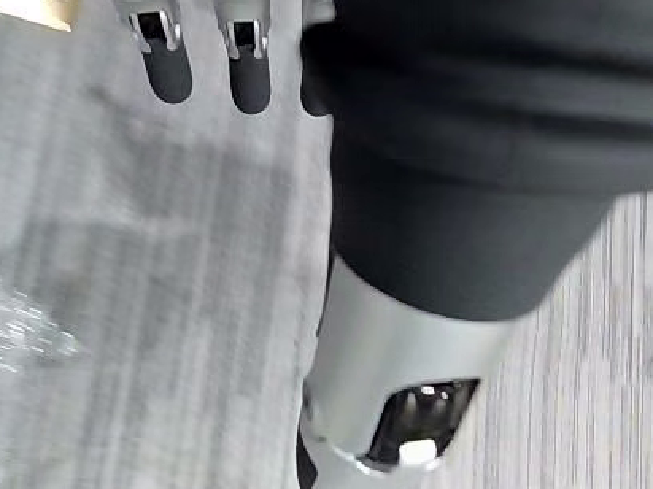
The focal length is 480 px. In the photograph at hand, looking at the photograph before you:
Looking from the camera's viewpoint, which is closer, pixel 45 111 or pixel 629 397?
pixel 45 111

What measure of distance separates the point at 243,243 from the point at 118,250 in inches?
5.75

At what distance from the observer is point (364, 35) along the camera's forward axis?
0.212 ft

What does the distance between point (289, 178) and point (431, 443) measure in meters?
0.538

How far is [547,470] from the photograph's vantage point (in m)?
0.828

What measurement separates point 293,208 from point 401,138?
56.7 centimetres

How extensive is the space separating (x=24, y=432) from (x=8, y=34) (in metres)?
0.423

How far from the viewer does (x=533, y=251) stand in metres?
0.070

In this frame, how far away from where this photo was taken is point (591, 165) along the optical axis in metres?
0.064

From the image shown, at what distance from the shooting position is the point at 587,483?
34.00 inches

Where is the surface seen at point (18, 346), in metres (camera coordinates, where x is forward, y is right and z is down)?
(0.490, -0.321, 0.106)

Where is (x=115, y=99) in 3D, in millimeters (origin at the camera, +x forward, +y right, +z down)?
(534, -244, -168)

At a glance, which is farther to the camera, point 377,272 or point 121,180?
point 121,180

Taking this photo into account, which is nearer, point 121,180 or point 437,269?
point 437,269

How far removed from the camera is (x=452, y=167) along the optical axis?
65 mm

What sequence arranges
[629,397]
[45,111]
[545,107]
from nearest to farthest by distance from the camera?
[545,107], [45,111], [629,397]

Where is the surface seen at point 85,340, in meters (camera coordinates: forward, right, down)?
(0.516, -0.263, 0.104)

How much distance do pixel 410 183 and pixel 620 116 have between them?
28mm

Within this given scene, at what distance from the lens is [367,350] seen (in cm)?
9.4

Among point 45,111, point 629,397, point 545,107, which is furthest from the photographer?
point 629,397

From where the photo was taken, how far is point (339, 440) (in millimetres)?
112

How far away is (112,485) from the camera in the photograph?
0.523 metres

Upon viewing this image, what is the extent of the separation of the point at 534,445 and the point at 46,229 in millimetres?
794
